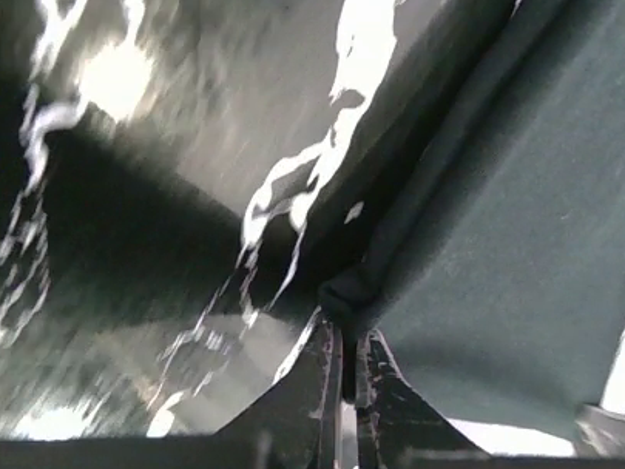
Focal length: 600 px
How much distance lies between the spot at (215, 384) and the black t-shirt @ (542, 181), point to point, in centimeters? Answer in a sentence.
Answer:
A string stretched from the spot at (215, 384) to the black t-shirt @ (542, 181) would measure 11.8 cm.
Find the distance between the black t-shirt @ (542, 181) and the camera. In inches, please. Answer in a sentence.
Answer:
The black t-shirt @ (542, 181) lies at roughly 7.4 in from the camera.
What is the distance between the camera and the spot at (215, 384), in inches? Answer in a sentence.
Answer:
The range from the camera to the spot at (215, 384) is 5.7 in.
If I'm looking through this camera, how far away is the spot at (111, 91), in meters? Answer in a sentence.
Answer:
The spot at (111, 91) appears at a camera distance of 0.087 m.
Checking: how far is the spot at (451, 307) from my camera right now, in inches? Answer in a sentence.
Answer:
The spot at (451, 307) has a depth from the camera of 7.4 in.
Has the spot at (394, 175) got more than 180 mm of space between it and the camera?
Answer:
no
